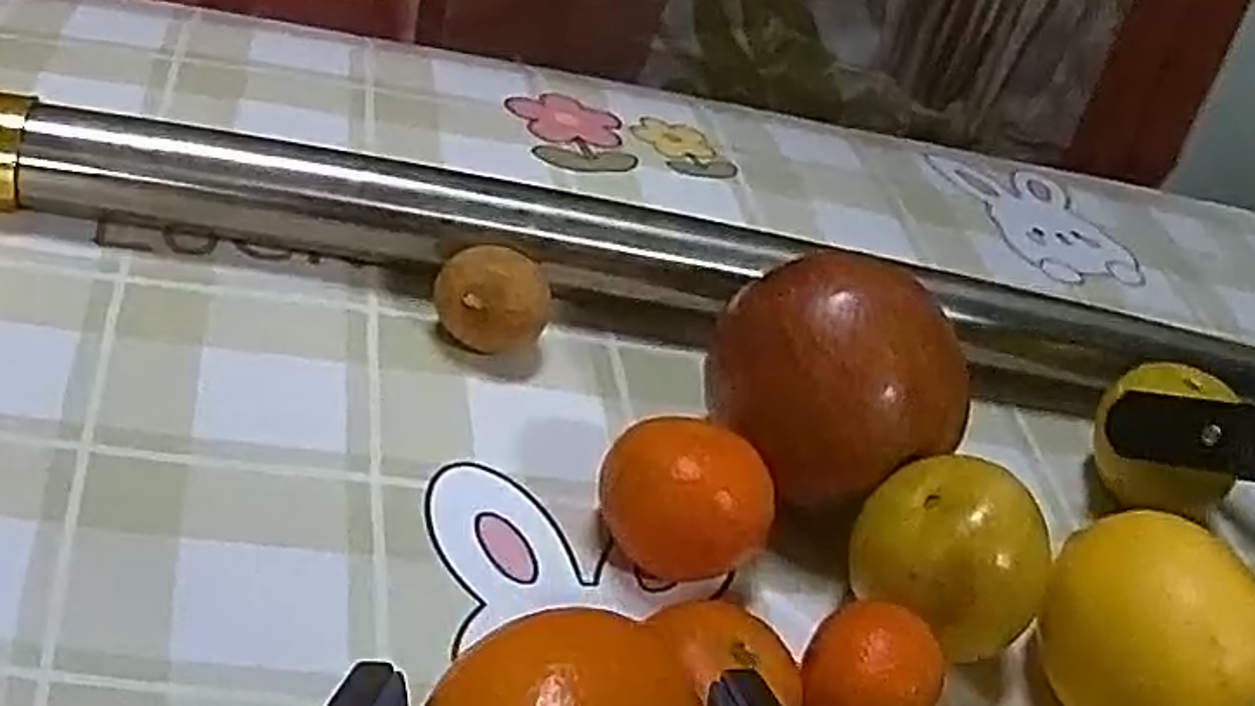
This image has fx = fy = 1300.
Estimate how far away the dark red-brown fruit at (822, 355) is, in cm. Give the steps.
True size ~ 5.3 cm
Opposite edges: (777, 269), (886, 475)
Size in pixels = sqrt((886 - 777)**2 + (475 - 269)**2) = 233 px
Distance = focal length * true size / size in pixels = 1300 * 5.3 / 233 = 29.6 cm
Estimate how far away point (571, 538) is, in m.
0.288
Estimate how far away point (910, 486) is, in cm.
27.6
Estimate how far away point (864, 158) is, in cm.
48.8
